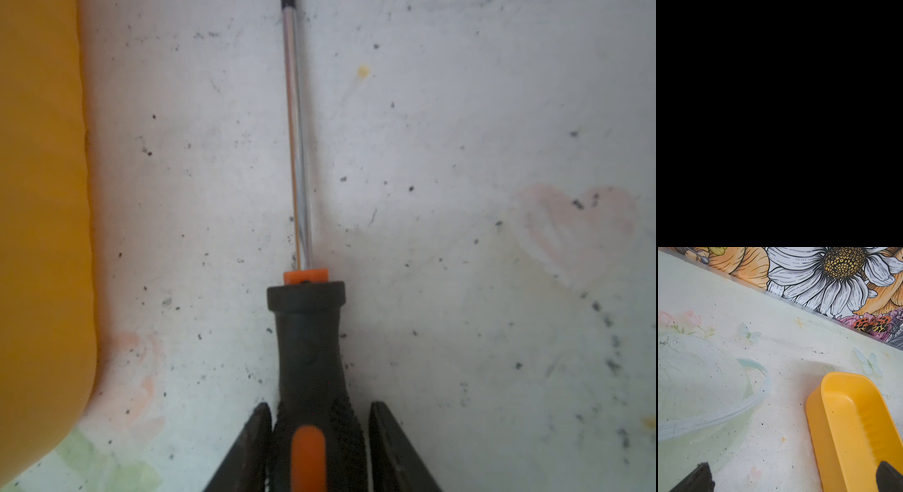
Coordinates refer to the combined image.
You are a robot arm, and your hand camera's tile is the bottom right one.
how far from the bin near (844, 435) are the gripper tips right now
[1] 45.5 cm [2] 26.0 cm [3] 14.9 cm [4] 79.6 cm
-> 2
